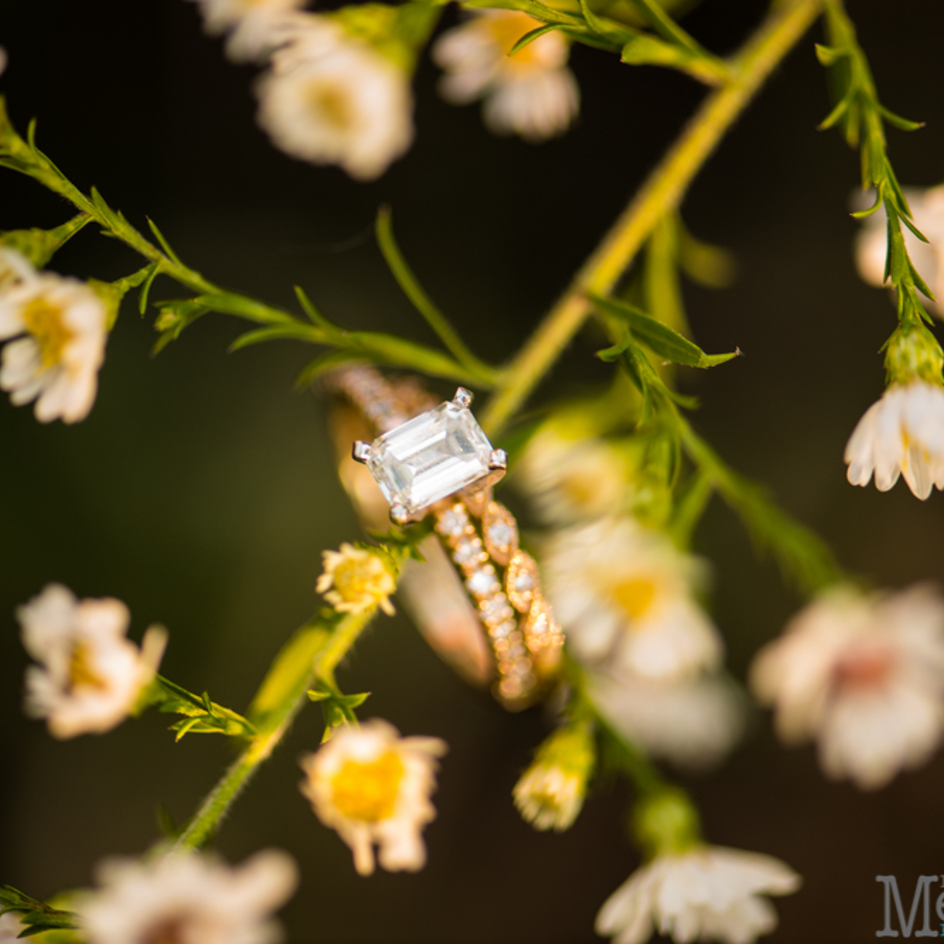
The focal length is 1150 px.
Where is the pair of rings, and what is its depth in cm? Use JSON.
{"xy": [463, 521], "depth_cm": 6.0}
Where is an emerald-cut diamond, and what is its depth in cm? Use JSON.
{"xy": [430, 457], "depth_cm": 6.0}
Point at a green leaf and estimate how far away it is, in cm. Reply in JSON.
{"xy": [660, 336], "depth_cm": 5.8}
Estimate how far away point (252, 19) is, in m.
0.077
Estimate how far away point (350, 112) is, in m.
0.084
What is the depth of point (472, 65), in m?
0.085
